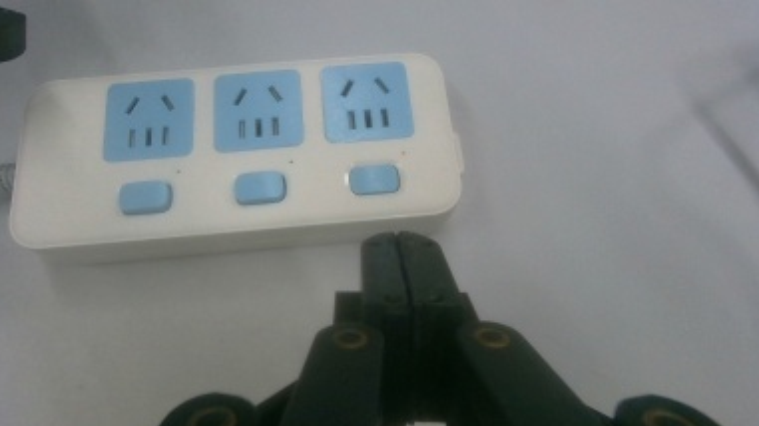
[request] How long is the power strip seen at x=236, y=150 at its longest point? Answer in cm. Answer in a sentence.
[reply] The estimated length of the power strip seen at x=236, y=150 is 16.4 centimetres.
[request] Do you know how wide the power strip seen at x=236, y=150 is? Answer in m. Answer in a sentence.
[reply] A grasp on the power strip seen at x=236, y=150 requires a jaw opening of about 0.071 metres.
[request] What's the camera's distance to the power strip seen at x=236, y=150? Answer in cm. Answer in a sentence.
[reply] The power strip seen at x=236, y=150 has a depth from the camera of 16.2 centimetres.
